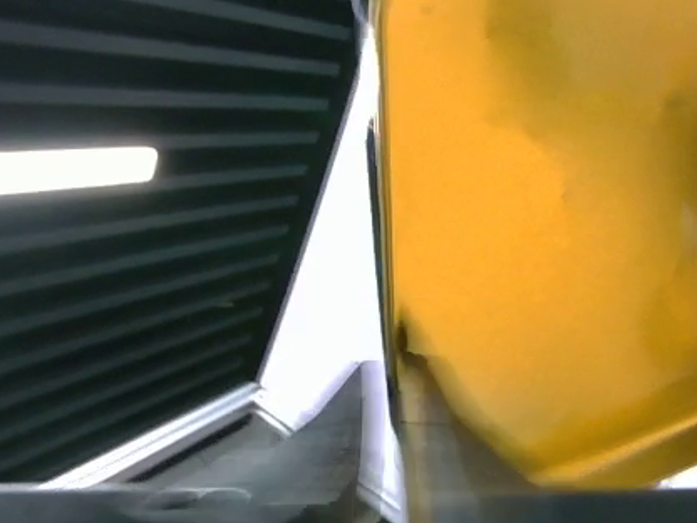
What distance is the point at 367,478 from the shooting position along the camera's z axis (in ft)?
0.330

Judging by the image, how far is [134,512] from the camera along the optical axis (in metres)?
0.035

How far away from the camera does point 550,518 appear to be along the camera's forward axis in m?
0.032

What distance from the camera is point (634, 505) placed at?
0.032m

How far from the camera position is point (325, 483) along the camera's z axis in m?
0.079

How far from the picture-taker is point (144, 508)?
35 mm
